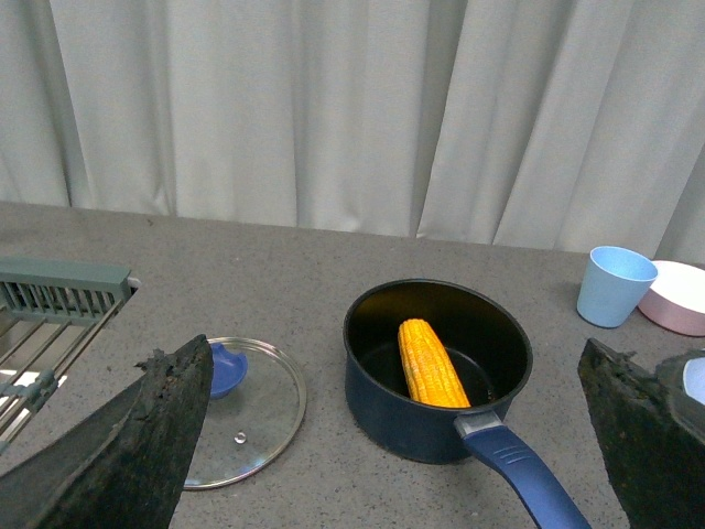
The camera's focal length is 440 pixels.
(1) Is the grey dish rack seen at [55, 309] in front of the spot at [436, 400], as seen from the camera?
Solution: no
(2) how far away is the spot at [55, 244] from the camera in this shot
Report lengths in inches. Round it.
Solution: approx. 26 inches
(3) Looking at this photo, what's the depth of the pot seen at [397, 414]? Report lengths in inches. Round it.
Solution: approx. 14 inches
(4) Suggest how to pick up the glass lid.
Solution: Grip it by the blue knob and lift gently.
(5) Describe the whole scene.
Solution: A dark blue pot with a long handle sits on a speckled grey-brown surface with a yellow corn cob inside it, and a glass lid with a blue knob lies to its left. Part of a greyish-green rack is at the left edge, while a light blue cup and a pink and white dish are at the right. A pale curtain hangs behind, and dark gripper fingers reach in from both sides.
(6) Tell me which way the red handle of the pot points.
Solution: The handle is blue, and it points toward the bottom right.
